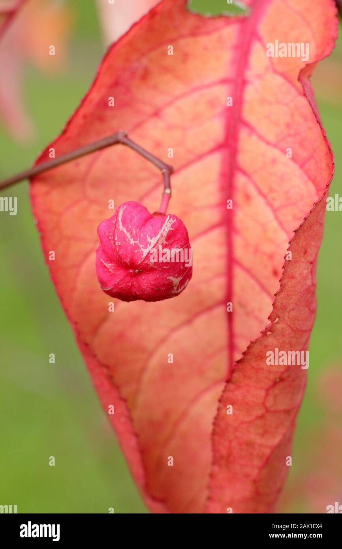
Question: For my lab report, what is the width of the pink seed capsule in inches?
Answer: 0.5 inches

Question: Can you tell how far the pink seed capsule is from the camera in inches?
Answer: 5.1 inches

